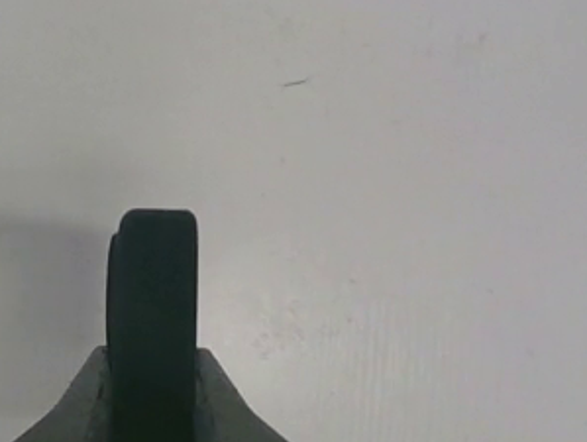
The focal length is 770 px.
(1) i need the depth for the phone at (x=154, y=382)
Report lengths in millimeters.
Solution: 117 mm.
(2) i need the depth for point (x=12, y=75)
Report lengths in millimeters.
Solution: 305 mm.
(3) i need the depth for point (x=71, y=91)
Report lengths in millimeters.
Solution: 314 mm.
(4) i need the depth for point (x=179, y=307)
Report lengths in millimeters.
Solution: 123 mm.
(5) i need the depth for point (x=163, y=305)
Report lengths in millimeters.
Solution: 123 mm.
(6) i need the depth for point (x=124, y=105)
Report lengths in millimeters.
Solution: 321 mm.
